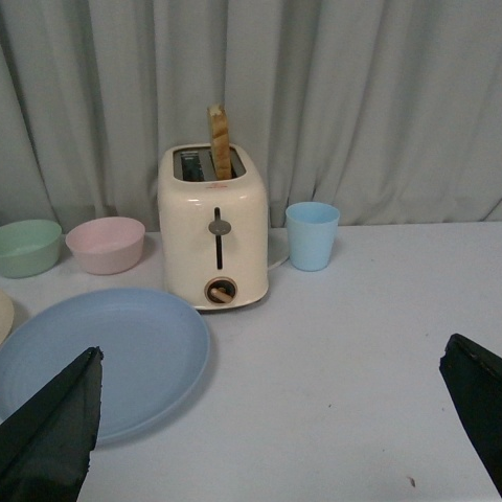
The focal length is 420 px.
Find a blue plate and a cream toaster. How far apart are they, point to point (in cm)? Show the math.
Blue plate: pixel (152, 337), depth: about 49.1 cm
Cream toaster: pixel (214, 222), depth: about 45.4 cm
Offset in the image plane: about 15.2 cm
Depth offset = 49.1 - 45.4 = 3.7 cm
Total distance = sqrt(offset in the image plane^2 + depth offset^2) = sqrt(15.2^2 + 3.7^2) = 15.6 cm
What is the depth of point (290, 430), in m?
0.384
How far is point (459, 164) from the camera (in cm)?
66.3
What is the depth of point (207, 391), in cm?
42.5
